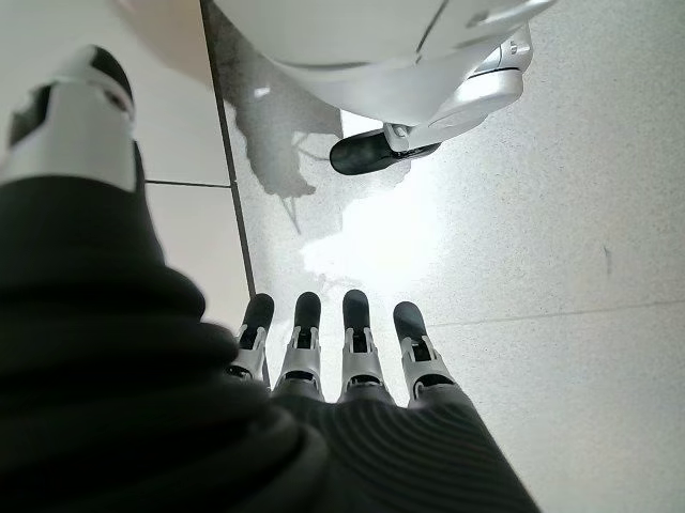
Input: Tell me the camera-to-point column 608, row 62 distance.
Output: Depth: 21.7 in.
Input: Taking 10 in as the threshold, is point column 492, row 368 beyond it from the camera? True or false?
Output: True
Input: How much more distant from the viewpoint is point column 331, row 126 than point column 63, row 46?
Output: Just about 13.6 in.
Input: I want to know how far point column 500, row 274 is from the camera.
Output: About 23.5 in from the camera.
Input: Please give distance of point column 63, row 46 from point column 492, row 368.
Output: Estimated: 28.0 in.
